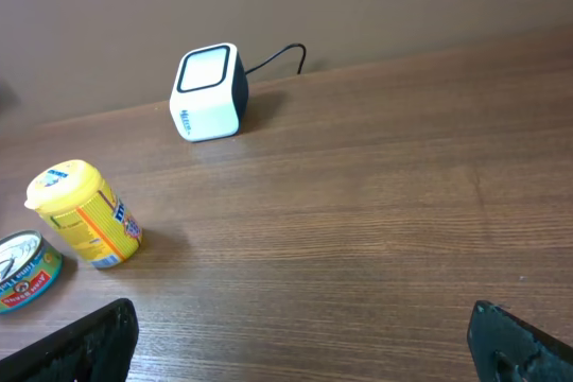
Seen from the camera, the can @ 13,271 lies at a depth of 30.3 centimetres.
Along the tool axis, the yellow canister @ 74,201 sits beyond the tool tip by 17.3 centimetres.
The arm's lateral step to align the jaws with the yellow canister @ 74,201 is 18.5 centimetres to the left.
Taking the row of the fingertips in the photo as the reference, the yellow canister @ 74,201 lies above it.
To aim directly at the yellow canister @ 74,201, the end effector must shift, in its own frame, down.
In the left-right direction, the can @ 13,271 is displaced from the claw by 25.9 centimetres to the left.
